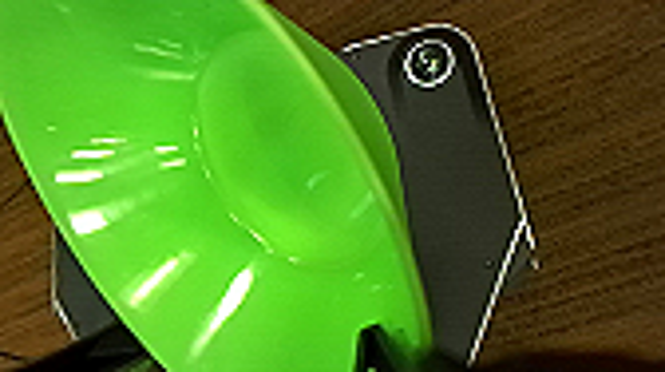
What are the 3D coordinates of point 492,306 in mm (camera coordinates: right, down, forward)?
(198, 149, 439)

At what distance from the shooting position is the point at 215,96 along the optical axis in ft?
0.57

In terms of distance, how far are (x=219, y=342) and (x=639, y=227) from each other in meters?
0.58

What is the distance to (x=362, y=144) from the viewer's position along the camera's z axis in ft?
0.31

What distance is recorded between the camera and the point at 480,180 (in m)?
0.42

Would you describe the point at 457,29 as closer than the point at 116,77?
No

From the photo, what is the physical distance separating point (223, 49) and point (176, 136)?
5.4 cm

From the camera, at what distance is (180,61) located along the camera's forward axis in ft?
0.55

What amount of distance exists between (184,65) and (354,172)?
96 mm

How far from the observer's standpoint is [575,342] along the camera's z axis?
0.49 metres

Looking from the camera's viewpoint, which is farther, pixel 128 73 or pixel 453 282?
pixel 453 282

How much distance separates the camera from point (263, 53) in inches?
6.03

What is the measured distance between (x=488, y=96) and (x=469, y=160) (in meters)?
0.08

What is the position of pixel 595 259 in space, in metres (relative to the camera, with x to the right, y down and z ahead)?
(0.352, 0.098, 0.476)

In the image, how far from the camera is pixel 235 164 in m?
0.18

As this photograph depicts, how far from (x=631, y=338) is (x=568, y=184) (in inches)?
10.53

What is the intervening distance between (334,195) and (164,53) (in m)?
0.10

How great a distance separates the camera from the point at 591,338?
19.51 inches

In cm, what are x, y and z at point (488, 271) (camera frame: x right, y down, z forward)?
(18.4, 10.0, 41.9)

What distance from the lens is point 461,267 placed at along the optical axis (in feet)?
1.37
